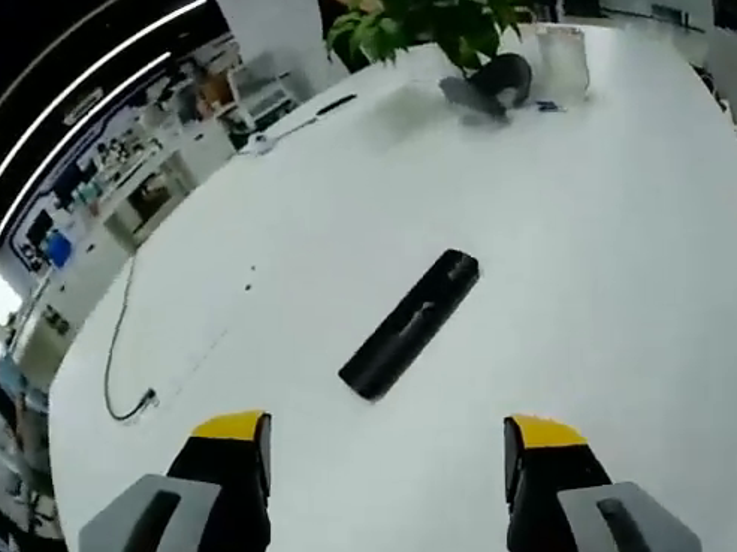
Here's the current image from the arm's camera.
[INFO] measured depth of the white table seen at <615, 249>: 23.8 centimetres
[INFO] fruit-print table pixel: not in frame
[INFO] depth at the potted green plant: 37.6 centimetres
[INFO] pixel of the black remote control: <410, 323>
